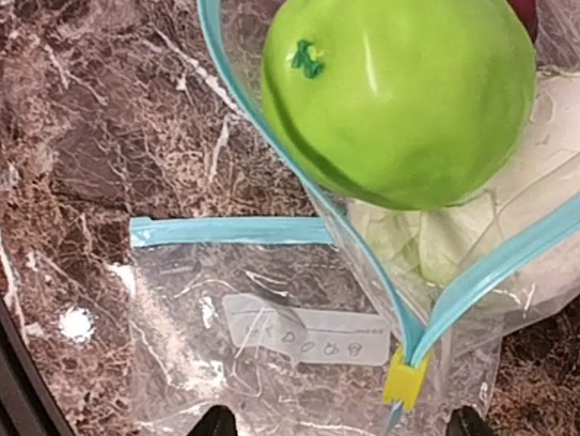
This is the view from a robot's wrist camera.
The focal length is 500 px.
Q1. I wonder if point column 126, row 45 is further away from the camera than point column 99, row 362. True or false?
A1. True

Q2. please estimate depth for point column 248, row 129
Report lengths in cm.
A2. I'd estimate 27.1 centimeters.

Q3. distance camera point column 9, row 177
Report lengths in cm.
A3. Roughly 29.7 centimeters.

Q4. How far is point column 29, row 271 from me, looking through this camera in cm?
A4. Around 27.9 centimeters.

